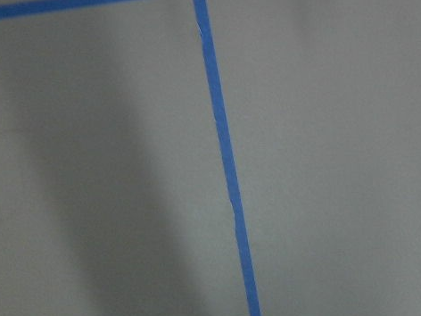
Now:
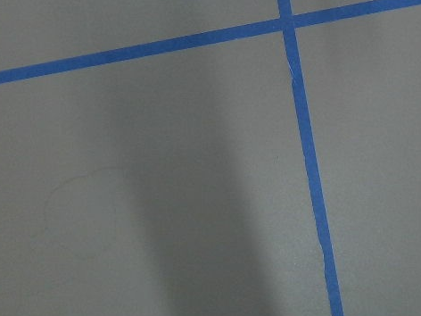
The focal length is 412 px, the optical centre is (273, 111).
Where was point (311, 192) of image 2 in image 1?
[222, 154]
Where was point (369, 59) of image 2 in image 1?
[279, 24]
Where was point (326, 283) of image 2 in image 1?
[237, 239]
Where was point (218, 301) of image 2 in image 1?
[131, 260]
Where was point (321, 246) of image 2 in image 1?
[232, 205]
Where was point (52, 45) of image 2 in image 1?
out of view
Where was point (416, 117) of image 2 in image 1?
[323, 82]
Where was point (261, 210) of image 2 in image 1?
[172, 172]
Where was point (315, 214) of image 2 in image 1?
[226, 176]
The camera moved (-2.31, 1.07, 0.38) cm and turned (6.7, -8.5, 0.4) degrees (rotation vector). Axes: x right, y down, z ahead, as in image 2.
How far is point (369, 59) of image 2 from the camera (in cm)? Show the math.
In image 1: (279, 24)
Lens distortion: small
Without the rotation = (279, 24) rotated by (-6.7, 8.5, -0.4) degrees = (340, 72)
Shift in x = 340 - 369 = -29 px
Pixels from centre = 340 - 273 = 67 px
Depth = (focal length × move right - pixels from centre × move ahead) / shift = (412 × (-2.31) - 67 × 0.38) / (-29) = (-951.72 - 25.46) / (-29) = -977.18 / (-29) = 33.7 cm
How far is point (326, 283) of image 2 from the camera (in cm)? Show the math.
In image 1: (237, 239)
Lens distortion: small
Without the rotation = (237, 239) rotated by (-6.7, 8.5, -0.4) degrees = (299, 294)
Shift in x = 299 - 326 = -27 px
Pixels from centre = 299 - 273 = 26 px
Depth = (focal length × move right - pixels from centre × move ahead) / shift = (412 × (-2.31) - 26 × 0.38) / (-27) = (-951.72 - 9.88) / (-27) = -961.6 / (-27) = 35.6 cm
